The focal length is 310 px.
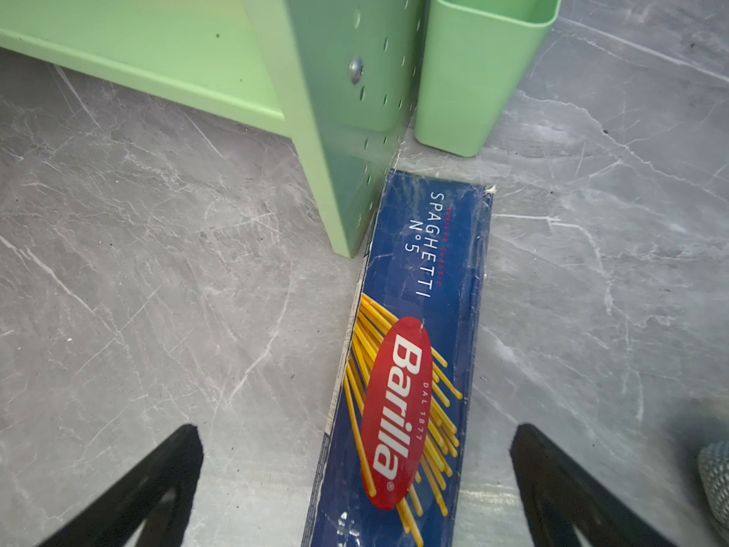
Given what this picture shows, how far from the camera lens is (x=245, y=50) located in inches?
4.54

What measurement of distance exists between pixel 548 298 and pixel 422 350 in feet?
0.347

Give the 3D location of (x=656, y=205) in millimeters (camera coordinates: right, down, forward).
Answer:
(213, -47, 226)

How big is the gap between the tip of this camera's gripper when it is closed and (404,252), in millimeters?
109

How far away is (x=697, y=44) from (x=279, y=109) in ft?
1.270

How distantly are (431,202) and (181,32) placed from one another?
0.484ft

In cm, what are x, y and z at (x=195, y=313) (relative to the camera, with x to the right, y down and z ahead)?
(-12.0, 2.7, 21.7)

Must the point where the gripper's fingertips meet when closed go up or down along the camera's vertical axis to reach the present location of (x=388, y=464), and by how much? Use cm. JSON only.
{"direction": "down", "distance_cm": 3.6}

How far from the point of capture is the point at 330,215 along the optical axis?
160 millimetres

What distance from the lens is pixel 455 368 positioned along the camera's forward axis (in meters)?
0.168

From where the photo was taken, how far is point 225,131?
0.264 m

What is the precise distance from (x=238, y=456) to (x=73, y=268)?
186mm

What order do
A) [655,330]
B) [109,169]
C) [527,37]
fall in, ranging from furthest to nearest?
[109,169] → [655,330] → [527,37]

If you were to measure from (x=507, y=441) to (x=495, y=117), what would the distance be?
188mm

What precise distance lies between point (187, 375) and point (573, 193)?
30.1 centimetres

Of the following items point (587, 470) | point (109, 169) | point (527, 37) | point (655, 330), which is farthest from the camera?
point (109, 169)

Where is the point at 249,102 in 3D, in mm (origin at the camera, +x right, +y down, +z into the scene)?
(-41, -57, 108)

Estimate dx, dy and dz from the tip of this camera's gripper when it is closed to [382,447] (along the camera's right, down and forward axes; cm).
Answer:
(1.1, 3.0, 5.3)

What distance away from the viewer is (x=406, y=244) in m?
0.185

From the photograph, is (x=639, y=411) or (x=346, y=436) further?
(x=639, y=411)

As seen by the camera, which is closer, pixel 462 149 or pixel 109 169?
pixel 462 149

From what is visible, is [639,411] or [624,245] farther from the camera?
[624,245]

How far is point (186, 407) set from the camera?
0.653 feet

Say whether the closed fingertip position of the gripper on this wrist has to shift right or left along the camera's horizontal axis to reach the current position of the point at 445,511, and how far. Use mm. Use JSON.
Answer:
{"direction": "right", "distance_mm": 40}

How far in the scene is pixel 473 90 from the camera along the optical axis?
182mm

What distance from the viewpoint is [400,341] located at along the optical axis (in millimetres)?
165

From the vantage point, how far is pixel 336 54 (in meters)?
0.099
